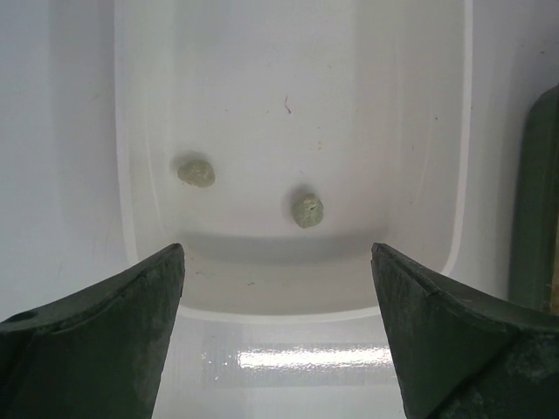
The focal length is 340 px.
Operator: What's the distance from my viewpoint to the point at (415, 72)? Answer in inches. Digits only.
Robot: 13.3
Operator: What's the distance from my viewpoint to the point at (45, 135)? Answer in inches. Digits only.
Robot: 12.1
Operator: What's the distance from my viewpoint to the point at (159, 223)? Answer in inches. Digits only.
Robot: 12.4
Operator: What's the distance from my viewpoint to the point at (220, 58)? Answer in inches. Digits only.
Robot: 12.8
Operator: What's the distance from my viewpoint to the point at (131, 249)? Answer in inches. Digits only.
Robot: 9.9
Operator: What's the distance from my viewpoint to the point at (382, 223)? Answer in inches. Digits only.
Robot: 14.1
